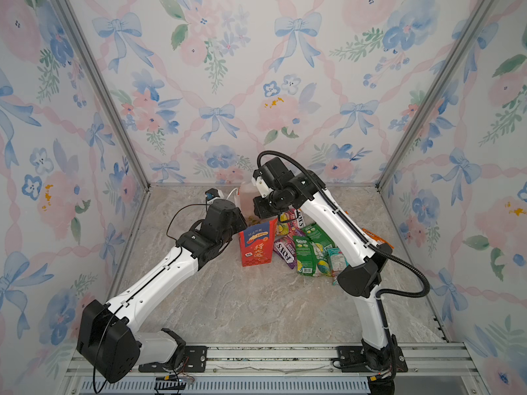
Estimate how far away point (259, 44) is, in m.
0.812
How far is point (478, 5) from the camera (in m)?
0.714
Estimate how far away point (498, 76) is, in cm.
68.3
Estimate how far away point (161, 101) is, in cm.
94.3
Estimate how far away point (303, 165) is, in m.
1.178
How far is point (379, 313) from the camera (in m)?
0.607
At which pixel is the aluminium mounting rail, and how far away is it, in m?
(460, 376), 0.731 m
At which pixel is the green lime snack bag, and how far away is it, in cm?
(305, 256), 93.5 cm
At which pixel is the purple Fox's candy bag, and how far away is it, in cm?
(286, 248), 96.9 cm
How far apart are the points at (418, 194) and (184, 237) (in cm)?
95.6
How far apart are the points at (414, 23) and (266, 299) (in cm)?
100.5
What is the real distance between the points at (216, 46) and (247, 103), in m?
0.216
